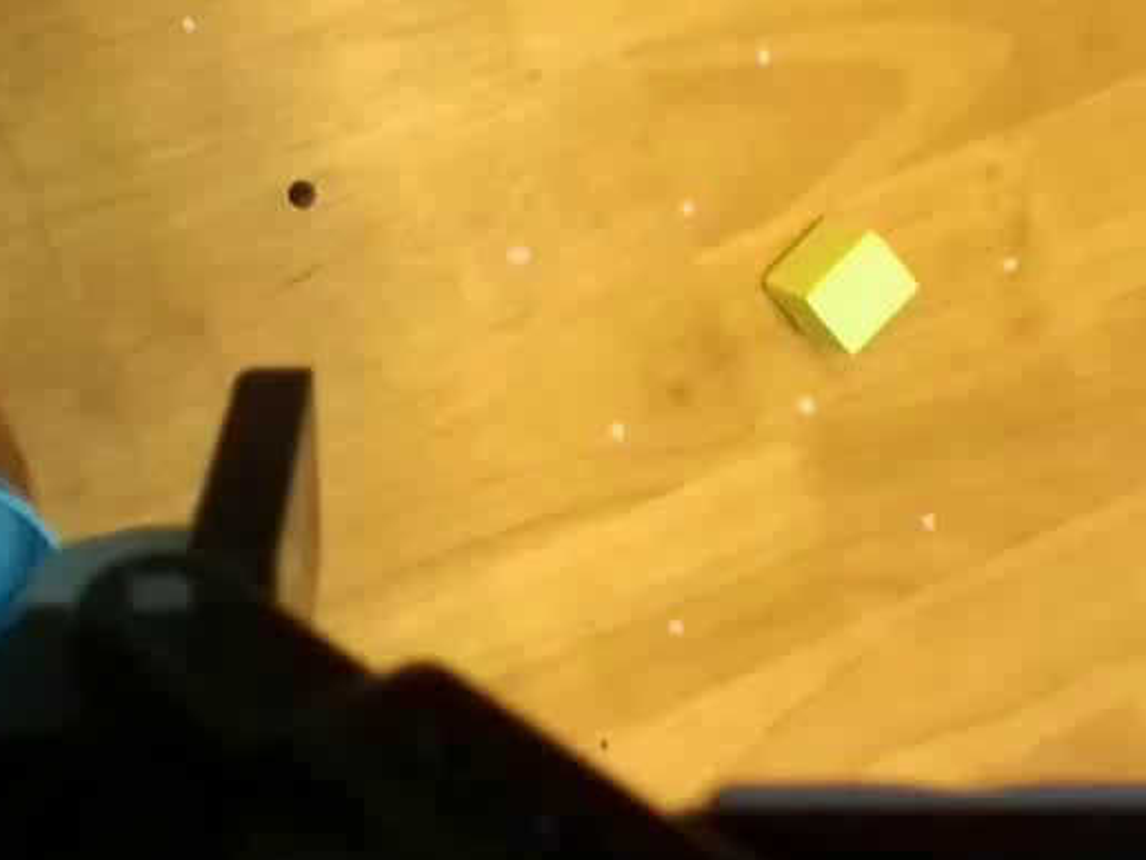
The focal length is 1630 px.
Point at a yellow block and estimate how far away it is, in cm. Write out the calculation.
Pixel: (847, 283)
Endpoints: (797, 240), (885, 328)
Size in the image = √((885 - 797)² + (328 - 240)²) = 124 px
True size ≈ 4.3 cm
Distance from the camera = focal length · true size / size in the image = 1630 · 4.3 / 124 = 56.5 cm
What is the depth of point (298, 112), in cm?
52.6
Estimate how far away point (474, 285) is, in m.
0.547
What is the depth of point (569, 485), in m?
0.563
